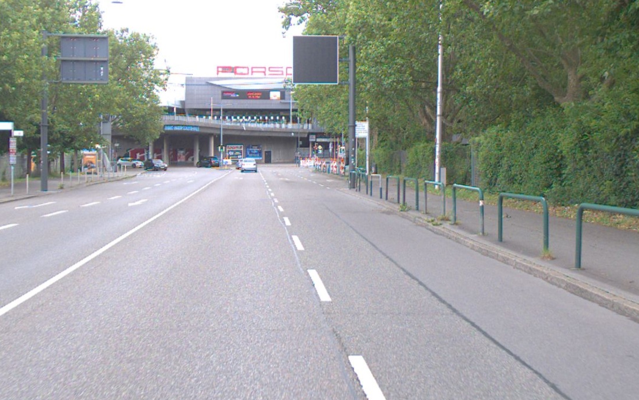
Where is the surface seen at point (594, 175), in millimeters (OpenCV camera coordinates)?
(7291, -623, 25136)

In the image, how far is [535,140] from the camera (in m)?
30.0

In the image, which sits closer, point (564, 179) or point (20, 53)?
point (564, 179)

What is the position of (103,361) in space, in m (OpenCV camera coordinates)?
(-1.66, 1.18, 7.35)

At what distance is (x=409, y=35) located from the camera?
1768 inches

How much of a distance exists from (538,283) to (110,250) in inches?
291

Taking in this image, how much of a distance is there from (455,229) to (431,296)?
9.75m

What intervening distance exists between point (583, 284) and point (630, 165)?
12.0 meters

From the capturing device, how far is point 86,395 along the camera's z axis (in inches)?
247

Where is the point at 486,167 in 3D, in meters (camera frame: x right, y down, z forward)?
(6.31, -1.19, 35.92)

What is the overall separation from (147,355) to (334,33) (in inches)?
1856

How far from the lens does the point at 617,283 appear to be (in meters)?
11.7

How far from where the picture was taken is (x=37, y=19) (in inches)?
1723

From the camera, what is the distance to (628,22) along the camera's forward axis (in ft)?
62.0

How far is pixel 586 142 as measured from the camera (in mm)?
25620

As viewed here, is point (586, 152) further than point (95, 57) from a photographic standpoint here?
No

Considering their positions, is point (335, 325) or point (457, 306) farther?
point (457, 306)

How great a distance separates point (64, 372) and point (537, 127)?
991 inches

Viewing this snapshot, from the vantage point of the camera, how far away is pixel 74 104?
230 ft

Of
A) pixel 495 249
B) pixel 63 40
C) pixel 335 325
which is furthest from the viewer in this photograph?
pixel 63 40

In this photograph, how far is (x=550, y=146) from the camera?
1128 inches

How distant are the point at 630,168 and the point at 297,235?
8903mm

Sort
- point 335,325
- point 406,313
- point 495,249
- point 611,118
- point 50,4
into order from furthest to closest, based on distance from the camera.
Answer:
point 50,4, point 611,118, point 495,249, point 406,313, point 335,325
